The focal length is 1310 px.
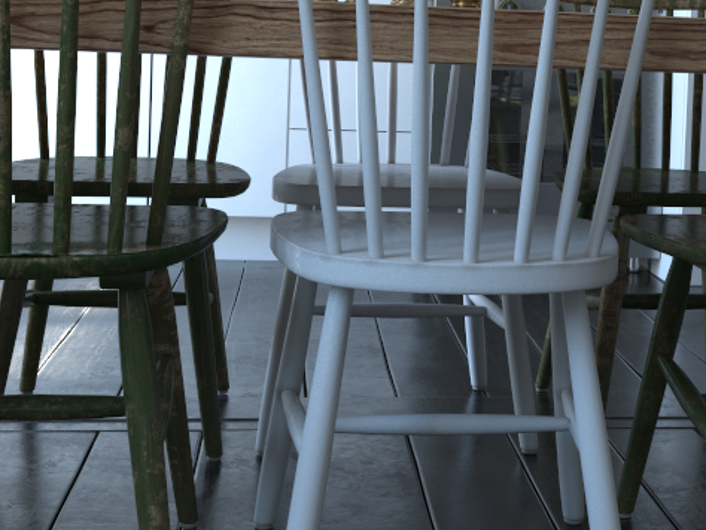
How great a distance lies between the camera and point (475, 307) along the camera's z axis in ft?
7.79

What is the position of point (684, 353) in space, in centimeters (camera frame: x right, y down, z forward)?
(74, 20, 294)

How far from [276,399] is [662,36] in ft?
2.40

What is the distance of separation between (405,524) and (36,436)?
28.2 inches

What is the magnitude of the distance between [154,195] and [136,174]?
2.46ft

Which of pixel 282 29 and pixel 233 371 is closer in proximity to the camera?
pixel 282 29

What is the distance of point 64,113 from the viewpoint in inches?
54.0

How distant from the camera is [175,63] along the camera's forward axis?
1.41 m

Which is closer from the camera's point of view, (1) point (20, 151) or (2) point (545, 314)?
(2) point (545, 314)

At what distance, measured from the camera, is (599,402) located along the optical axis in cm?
152

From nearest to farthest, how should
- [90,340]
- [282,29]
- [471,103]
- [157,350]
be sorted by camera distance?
[282,29] → [157,350] → [90,340] → [471,103]

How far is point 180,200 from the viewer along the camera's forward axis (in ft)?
7.00

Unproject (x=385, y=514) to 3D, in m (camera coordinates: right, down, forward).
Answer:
(0.05, 0.35, 1.95)

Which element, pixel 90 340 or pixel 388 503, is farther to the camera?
pixel 90 340

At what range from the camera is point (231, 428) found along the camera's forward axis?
235cm

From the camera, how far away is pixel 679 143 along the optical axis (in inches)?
145

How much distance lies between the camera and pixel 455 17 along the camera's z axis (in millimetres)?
1434

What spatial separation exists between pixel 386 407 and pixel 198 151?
1646 mm

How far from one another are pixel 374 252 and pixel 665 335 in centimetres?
59

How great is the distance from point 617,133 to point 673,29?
5.5 inches

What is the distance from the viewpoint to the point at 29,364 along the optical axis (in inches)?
99.2

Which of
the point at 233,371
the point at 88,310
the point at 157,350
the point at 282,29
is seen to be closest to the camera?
the point at 282,29

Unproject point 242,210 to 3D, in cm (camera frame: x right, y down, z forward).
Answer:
(-33, -16, 395)
